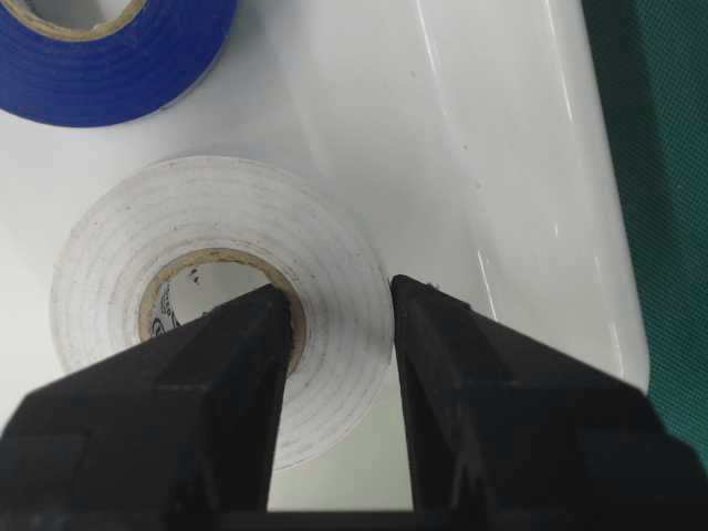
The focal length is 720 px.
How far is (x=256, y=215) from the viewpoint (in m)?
0.131

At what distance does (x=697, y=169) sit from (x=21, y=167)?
0.631ft

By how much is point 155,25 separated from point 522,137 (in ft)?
0.308

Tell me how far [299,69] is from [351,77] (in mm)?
14

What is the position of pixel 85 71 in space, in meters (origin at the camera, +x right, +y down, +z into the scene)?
(-0.062, -0.048, 0.169)

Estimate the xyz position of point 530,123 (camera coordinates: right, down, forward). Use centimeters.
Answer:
(4.5, -3.8, 17.7)

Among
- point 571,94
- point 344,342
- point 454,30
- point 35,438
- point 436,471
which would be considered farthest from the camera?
point 454,30

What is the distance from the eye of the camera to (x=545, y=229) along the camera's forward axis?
18.8 cm

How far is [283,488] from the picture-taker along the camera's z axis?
204mm

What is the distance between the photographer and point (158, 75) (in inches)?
6.76

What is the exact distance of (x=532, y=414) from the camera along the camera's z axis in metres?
0.083

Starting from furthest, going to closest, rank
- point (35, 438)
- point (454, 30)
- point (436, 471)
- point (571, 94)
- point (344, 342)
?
point (454, 30) > point (571, 94) > point (344, 342) > point (436, 471) > point (35, 438)

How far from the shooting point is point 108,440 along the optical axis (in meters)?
0.080

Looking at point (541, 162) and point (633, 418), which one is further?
point (541, 162)

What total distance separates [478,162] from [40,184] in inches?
4.68

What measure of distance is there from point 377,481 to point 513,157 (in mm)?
96

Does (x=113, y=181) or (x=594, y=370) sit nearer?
(x=594, y=370)

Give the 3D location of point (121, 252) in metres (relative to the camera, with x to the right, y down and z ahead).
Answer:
(-0.043, -0.004, 0.134)

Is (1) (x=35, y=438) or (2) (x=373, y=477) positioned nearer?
(1) (x=35, y=438)

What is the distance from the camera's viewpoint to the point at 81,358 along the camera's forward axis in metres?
0.147

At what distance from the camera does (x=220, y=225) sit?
13.2 centimetres

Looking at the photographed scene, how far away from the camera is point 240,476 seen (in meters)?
0.119
